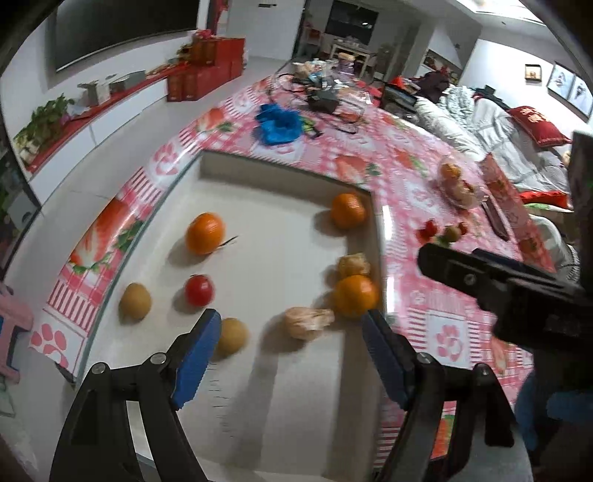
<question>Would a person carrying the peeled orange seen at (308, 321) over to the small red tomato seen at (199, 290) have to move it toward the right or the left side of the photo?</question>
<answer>left</answer>
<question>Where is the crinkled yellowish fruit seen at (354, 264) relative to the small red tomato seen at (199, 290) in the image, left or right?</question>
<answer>right</answer>
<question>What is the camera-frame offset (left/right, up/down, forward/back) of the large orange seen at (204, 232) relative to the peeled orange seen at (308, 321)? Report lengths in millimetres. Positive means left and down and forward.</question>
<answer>[79, -63, 20]</answer>
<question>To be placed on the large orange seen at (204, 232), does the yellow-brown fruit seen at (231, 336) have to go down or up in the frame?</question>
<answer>up</answer>
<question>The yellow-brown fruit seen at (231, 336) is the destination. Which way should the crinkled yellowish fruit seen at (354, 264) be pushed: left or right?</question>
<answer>left</answer>
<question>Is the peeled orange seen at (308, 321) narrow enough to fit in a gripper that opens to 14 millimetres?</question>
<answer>no</answer>
